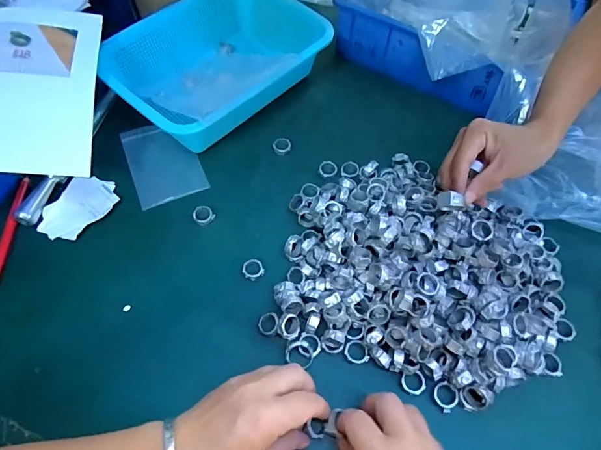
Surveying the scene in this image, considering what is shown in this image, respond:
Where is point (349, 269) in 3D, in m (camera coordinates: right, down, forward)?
(0.048, 0.043, 0.372)

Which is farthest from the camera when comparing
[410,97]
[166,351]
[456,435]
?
[410,97]

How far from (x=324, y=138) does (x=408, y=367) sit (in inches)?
11.86

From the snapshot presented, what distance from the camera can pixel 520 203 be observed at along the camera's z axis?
0.429 m

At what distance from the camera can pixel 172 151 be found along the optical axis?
1.546 ft

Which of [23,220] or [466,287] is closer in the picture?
[466,287]

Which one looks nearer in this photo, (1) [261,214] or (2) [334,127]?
(1) [261,214]

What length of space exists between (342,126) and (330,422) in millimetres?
374

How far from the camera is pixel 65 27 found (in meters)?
0.427

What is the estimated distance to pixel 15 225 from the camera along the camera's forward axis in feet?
1.365

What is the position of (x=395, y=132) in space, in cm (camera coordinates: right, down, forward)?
(13.8, -13.4, 55.6)

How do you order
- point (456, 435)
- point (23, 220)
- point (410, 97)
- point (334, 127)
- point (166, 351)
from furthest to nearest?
point (410, 97) → point (334, 127) → point (23, 220) → point (166, 351) → point (456, 435)

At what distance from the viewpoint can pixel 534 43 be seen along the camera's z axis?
458 millimetres

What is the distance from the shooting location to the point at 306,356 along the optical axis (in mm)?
357

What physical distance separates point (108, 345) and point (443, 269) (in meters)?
0.330

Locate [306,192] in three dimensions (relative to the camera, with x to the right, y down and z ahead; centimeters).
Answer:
(0.6, -3.9, 44.9)

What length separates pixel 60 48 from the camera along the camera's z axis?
41.4 centimetres

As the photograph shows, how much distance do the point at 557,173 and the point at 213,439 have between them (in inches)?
17.97

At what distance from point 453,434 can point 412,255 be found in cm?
16.1

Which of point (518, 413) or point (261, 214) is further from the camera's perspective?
point (261, 214)

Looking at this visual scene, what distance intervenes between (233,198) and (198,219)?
0.159 ft

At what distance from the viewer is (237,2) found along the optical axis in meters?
0.548

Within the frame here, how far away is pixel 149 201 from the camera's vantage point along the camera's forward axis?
17.31 inches
